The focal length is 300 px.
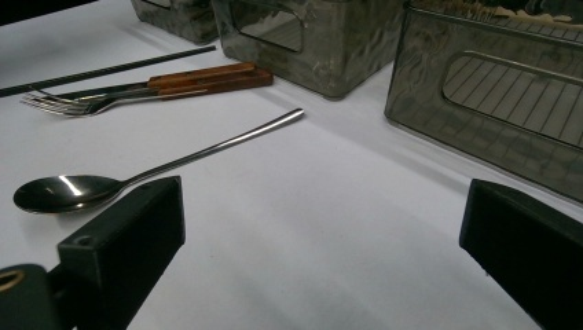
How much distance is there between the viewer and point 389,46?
25.9 centimetres

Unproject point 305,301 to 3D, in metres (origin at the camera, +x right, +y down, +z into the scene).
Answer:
(0.007, 0.061, 0.134)

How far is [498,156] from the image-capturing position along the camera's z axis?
0.176m

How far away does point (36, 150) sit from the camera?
0.223 meters

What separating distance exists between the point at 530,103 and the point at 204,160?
0.241 meters

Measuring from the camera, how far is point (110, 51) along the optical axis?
0.341m

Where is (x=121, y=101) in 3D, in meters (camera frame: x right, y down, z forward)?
(-0.147, -0.055, 0.257)

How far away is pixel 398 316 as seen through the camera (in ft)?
0.416

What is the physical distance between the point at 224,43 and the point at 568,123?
0.287 metres

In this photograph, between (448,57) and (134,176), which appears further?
(134,176)

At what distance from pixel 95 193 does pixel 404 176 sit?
0.186 metres

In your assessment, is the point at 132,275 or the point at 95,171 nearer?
the point at 132,275

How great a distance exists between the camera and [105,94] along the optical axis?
26.2cm

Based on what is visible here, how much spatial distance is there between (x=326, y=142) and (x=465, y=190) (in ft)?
0.291

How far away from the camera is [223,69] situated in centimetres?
26.8

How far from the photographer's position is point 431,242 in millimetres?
149

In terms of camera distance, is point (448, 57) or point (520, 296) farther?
point (448, 57)

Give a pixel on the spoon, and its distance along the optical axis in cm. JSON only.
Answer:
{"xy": [136, 176], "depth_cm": 19.3}
